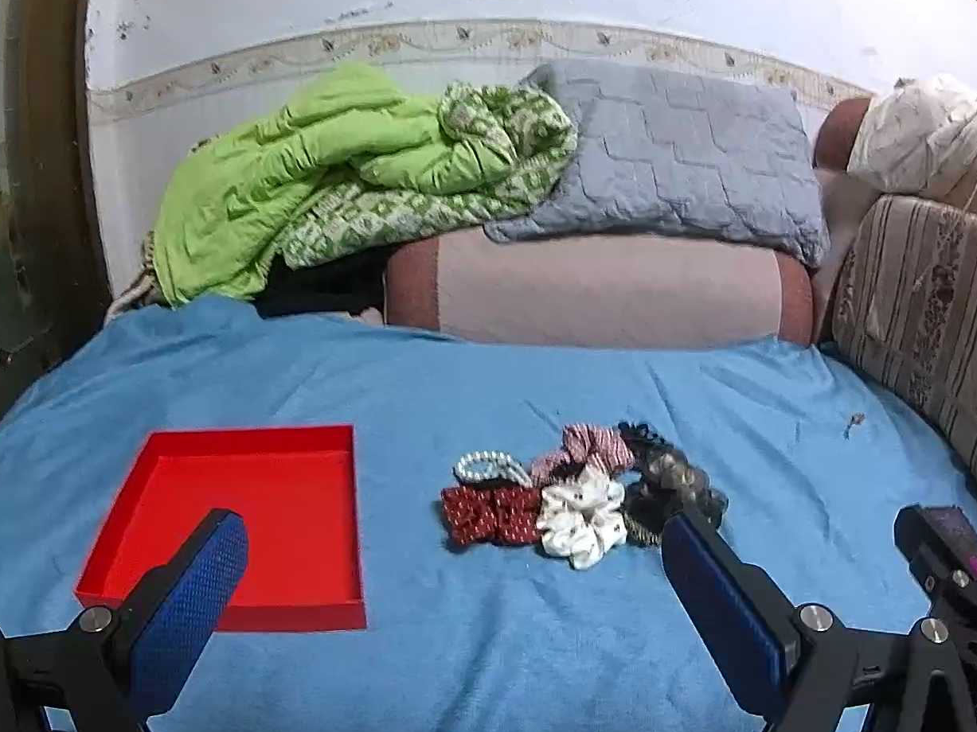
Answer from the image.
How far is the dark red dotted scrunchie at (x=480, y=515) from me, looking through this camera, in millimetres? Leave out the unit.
390
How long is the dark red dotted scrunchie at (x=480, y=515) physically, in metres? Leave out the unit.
0.079
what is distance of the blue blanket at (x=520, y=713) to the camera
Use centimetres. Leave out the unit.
25.5
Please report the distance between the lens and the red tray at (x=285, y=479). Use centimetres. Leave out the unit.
46.1
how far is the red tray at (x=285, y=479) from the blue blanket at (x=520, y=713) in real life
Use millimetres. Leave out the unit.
315
